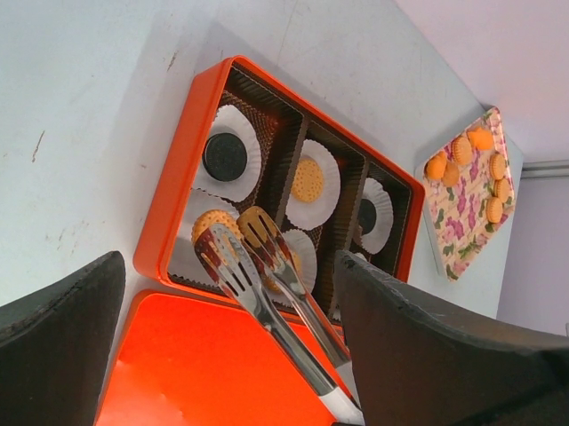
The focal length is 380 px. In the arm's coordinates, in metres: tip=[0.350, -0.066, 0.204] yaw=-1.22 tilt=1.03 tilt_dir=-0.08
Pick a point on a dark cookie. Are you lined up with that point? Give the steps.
Dark cookie: at (225, 157)
Going straight down, the gripper lands at: (94, 239)
Error right in the picture ≈ 0.115 m
Error up in the picture ≈ 0.074 m
Picture right, in the arm's axes = (cos(yaw), sin(yaw)) = (cos(-1.22), sin(-1.22)) = (0.344, -0.939)
Picture up, in the arm's axes = (-sin(yaw), cos(yaw)) = (0.939, 0.344)
Move = error right * picture right + error up * picture up = 0.115 * (0.344, -0.939) + 0.074 * (0.939, 0.344) = (0.109, -0.083) m
Target = tip + move = (0.350, -0.066) + (0.109, -0.083) = (0.459, -0.149) m
Distance to move = sqrt(0.109^2 + (-0.083)^2) = 0.137 m
Lined up (within 0.02 m)? 0.137 >= 0.02, so no
